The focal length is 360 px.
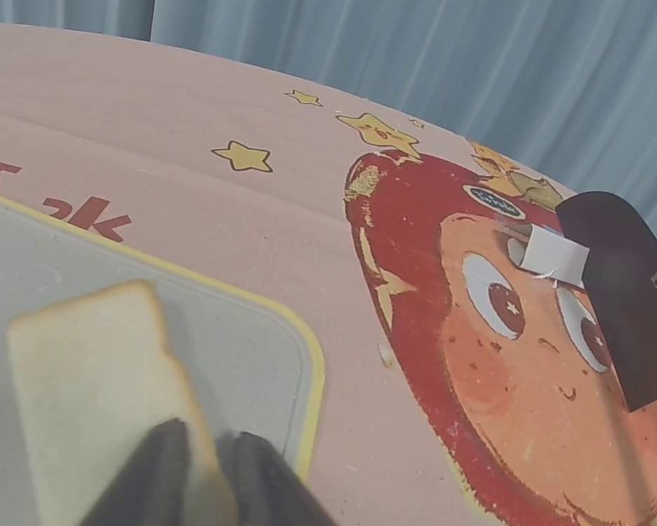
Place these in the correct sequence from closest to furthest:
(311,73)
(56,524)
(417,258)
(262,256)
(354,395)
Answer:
(56,524), (354,395), (262,256), (417,258), (311,73)

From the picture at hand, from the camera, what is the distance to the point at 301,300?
14.5 centimetres

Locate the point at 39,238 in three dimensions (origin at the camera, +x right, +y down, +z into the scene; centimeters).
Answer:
(-10.7, -0.9, 10.7)

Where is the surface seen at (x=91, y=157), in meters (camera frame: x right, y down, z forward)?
(-0.120, -0.056, 0.157)

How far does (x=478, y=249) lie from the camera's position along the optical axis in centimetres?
23.8

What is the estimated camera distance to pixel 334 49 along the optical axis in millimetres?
778

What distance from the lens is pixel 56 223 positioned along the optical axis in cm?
11.5

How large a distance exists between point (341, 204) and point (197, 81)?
18.9 cm

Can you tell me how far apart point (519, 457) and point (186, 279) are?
0.148m

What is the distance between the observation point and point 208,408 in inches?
3.78

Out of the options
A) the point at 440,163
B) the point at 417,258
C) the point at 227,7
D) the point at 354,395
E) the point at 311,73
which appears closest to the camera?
the point at 354,395

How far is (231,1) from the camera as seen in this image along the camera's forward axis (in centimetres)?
69.3

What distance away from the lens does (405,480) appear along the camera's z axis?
4.31 inches

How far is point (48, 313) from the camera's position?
0.083 metres

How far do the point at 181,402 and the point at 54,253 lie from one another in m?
0.076

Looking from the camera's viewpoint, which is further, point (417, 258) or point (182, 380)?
point (417, 258)

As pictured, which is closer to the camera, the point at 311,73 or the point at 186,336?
the point at 186,336

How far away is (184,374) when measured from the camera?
0.092m

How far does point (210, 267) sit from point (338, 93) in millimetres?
321

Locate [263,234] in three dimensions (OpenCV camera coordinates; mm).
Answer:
(-29, -13, 165)

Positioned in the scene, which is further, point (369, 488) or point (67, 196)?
point (67, 196)

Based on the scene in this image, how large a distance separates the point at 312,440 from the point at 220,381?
3.3cm
